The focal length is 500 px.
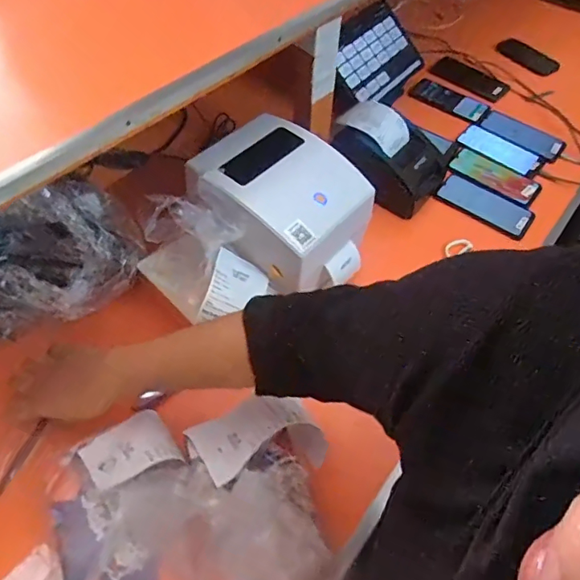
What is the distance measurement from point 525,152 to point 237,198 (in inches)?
25.85

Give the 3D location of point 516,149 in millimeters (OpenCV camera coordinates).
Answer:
(459, -286, 970)

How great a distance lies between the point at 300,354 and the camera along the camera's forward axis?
46.3 cm

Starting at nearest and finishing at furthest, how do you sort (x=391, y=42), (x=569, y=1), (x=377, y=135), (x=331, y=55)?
(x=331, y=55) → (x=377, y=135) → (x=391, y=42) → (x=569, y=1)

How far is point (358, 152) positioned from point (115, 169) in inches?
16.78

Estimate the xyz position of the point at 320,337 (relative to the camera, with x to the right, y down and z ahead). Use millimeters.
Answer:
(28, 42, 451)

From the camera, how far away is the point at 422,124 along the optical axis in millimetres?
1103

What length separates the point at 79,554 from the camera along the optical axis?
503mm

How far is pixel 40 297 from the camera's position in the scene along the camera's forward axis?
601mm

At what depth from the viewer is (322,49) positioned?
677 millimetres

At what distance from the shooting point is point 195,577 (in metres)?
0.484

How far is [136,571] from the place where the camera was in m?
0.496

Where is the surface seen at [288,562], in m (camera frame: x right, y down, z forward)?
(0.000, 0.250, 0.478)

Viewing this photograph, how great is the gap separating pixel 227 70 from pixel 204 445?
1.346 ft

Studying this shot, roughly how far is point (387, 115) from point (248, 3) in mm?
362

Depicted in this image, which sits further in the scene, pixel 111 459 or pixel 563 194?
pixel 563 194

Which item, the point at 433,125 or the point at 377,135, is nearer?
the point at 377,135

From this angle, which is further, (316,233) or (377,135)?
(377,135)

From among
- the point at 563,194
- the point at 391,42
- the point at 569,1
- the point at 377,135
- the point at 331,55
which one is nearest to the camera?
the point at 331,55

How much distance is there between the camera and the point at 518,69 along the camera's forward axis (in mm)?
1138

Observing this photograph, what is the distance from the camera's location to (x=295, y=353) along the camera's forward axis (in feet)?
1.524

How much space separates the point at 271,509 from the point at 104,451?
0.187 meters

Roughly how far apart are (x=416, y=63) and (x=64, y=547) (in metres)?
1.099
